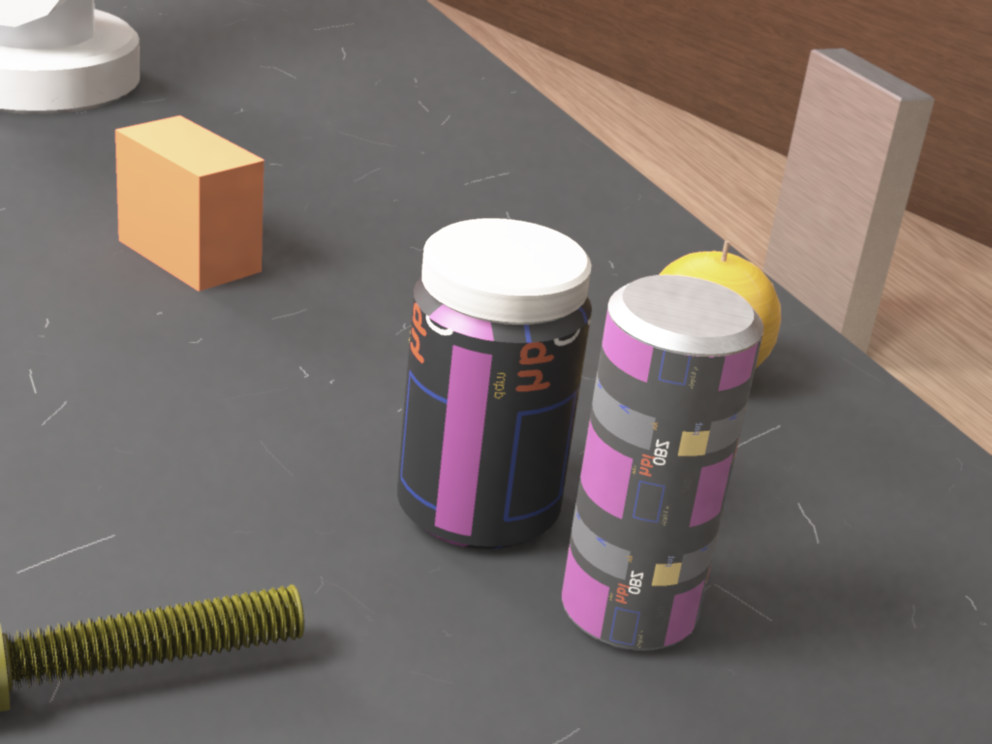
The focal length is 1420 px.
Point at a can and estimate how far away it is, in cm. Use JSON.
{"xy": [658, 458], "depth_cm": 48.2}
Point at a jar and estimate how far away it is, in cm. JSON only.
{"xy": [492, 382], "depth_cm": 52.8}
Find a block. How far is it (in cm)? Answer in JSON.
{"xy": [190, 201], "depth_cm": 71.8}
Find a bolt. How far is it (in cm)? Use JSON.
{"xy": [150, 636], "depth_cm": 48.0}
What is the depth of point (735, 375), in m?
0.472
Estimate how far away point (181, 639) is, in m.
0.483
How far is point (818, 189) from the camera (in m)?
2.682
